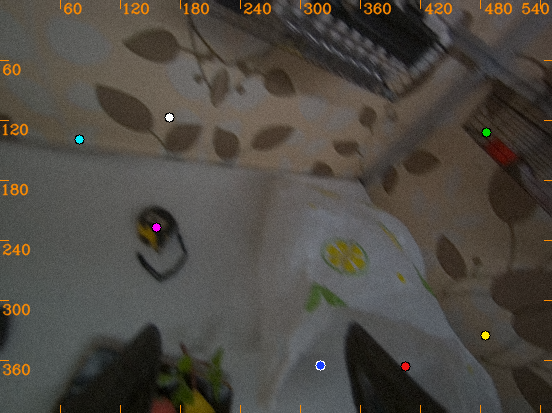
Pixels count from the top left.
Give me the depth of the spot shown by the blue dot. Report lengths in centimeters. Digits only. 42.2
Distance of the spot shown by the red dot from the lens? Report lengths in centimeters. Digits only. 45.7
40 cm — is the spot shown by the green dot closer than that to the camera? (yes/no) No.
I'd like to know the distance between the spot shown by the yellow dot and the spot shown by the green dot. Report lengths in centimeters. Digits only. 45.1
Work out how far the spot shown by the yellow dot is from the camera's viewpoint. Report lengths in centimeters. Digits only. 60.8
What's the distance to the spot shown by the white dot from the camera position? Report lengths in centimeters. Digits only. 47.3
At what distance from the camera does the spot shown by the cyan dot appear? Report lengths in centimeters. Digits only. 44.6
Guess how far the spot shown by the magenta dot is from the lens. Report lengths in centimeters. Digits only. 38.3
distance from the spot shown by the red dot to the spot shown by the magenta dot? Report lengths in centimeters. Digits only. 51.8
